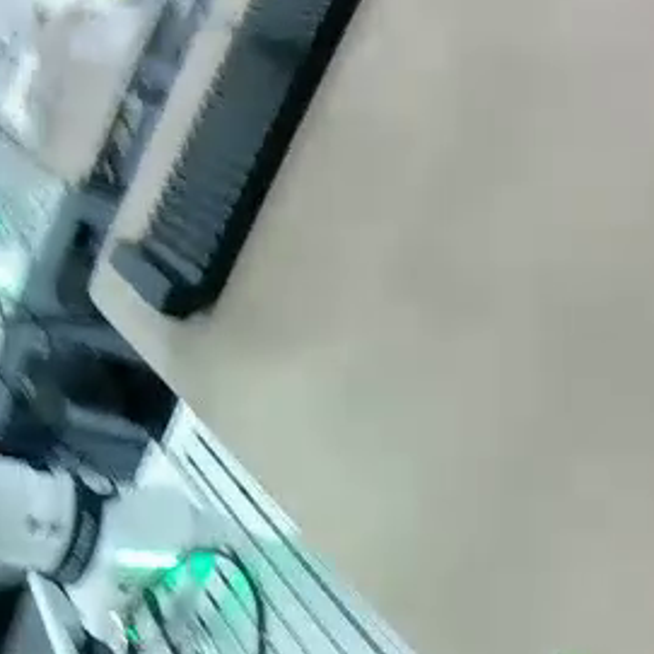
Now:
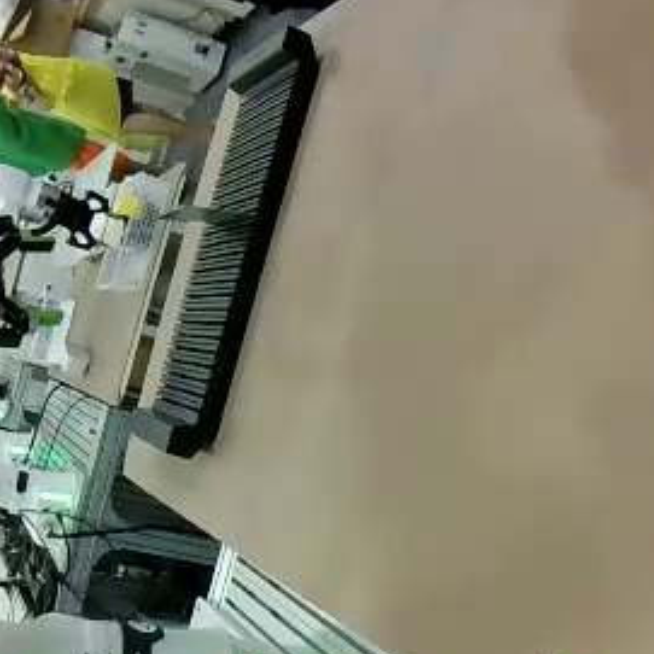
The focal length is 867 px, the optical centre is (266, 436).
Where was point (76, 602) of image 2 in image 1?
[5, 393]
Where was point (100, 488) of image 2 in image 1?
[45, 272]
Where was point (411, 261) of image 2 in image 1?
[530, 186]
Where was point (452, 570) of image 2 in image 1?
[535, 607]
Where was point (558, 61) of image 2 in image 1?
out of view
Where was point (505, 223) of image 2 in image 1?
out of view
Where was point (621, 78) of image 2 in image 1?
out of view
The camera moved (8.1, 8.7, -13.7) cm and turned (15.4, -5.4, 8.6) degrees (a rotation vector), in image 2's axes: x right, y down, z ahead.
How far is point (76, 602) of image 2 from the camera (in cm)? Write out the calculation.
In image 1: (5, 393)
Lens distortion: too large to triangulate
Estimated depth ≈ 207.5 cm
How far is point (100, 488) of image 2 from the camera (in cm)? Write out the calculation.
In image 1: (45, 272)
Lens distortion: too large to triangulate
Estimated depth ≈ 209.9 cm
